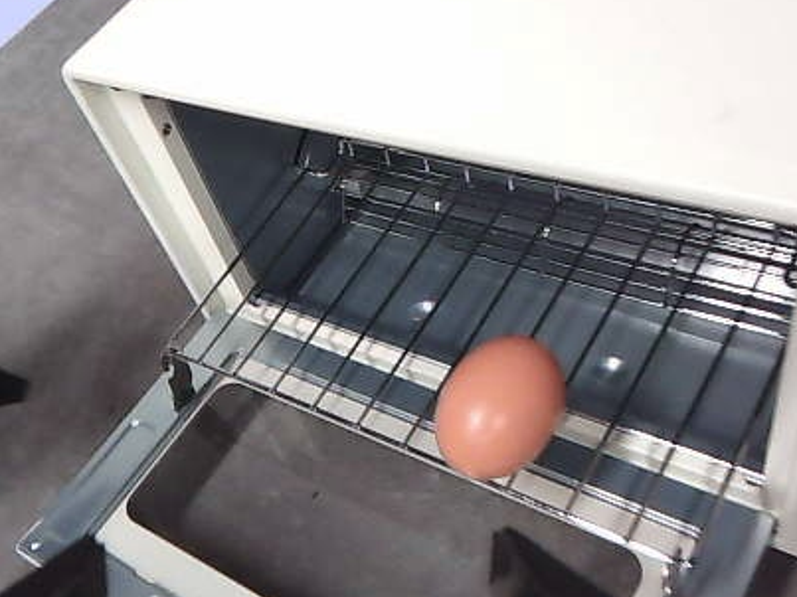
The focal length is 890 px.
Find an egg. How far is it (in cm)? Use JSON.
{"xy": [503, 398], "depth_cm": 34.2}
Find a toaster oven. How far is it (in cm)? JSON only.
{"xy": [414, 121], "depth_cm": 28.0}
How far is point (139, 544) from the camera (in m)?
0.451
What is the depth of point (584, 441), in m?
0.379
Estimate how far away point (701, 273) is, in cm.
42.9
